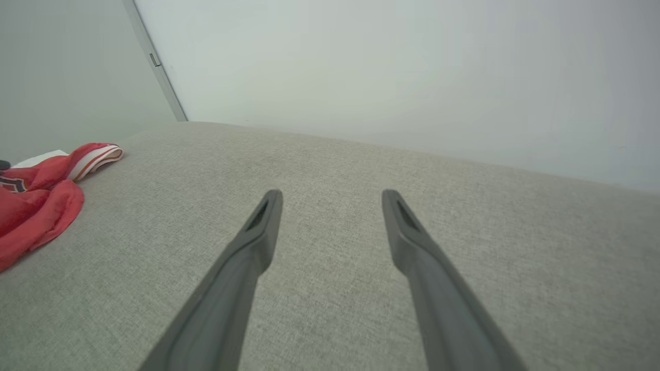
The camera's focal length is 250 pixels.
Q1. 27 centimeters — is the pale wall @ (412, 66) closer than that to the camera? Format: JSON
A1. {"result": false}

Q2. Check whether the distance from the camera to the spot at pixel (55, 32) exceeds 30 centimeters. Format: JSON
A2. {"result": true}

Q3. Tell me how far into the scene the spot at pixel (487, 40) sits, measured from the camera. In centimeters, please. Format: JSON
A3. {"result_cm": 35.3}

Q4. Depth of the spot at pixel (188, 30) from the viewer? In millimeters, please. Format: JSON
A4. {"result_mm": 599}

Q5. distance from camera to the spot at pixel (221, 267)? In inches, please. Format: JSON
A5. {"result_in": 2.8}

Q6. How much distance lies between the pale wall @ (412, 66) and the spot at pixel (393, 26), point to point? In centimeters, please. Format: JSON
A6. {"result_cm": 7.1}

